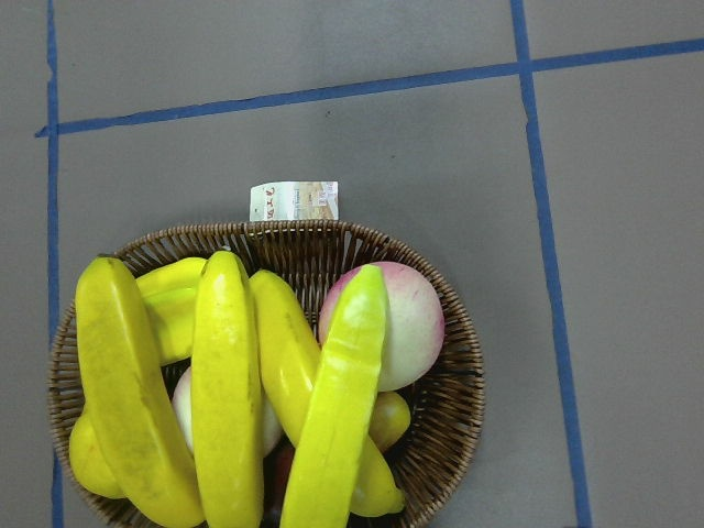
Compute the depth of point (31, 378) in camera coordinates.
420 millimetres
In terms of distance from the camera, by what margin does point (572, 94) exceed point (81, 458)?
66 millimetres
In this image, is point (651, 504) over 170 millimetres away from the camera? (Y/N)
Y
